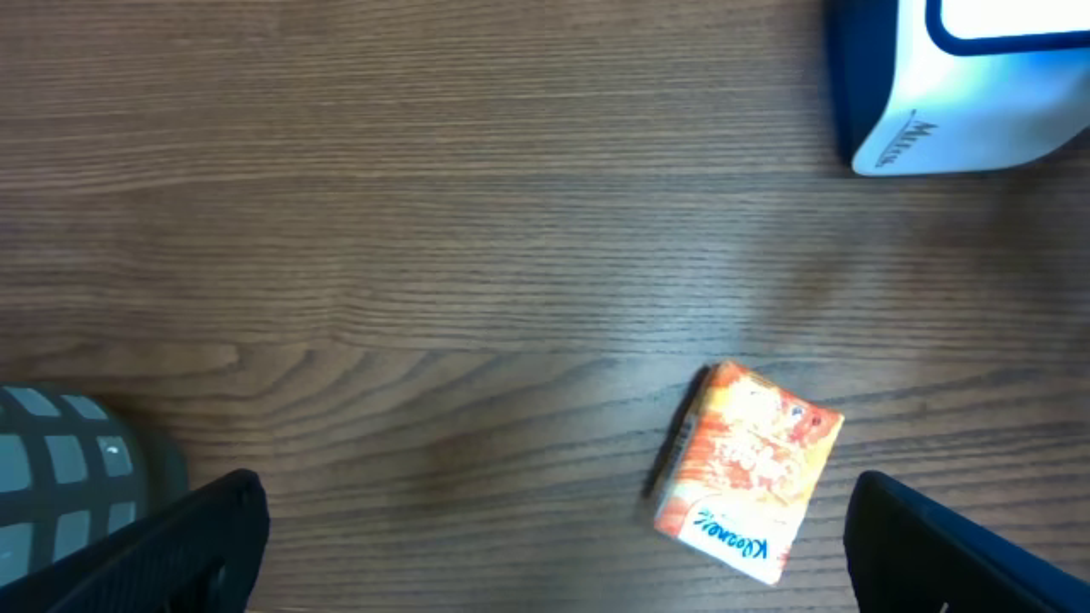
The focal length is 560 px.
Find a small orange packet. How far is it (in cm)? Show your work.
Position in the image: (755, 440)
Edge pixels: (708, 553), (778, 388)
Apparent span = sqrt((778 - 708)^2 + (553 - 388)^2) = 179 px
Physical span ≈ 7.1 cm
Depth = focal length * physical span / apparent span = 560 * 7.1 / 179 = 22.2 cm
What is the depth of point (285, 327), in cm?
27.8
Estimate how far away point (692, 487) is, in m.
0.220
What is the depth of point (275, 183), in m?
0.292
